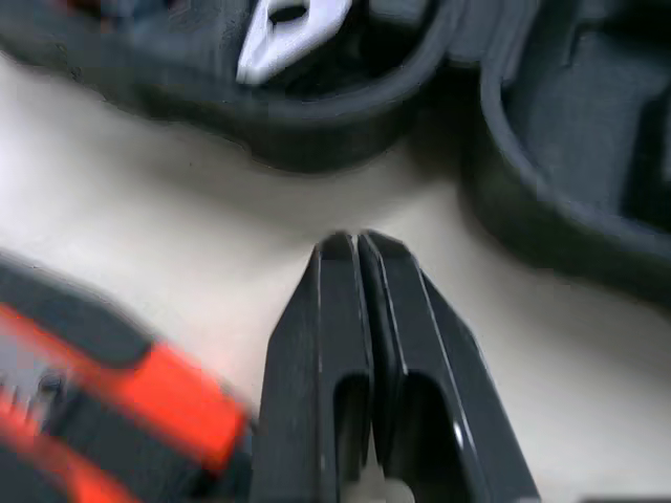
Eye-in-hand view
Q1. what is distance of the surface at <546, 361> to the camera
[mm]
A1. 88 millimetres

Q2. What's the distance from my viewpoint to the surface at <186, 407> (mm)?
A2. 74 millimetres

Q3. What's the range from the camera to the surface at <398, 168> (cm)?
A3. 10.8 centimetres

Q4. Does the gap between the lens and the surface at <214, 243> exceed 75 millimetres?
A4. Yes

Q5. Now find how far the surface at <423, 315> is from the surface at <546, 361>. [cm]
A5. 4.2 centimetres

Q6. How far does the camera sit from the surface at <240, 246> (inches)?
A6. 4.0 inches

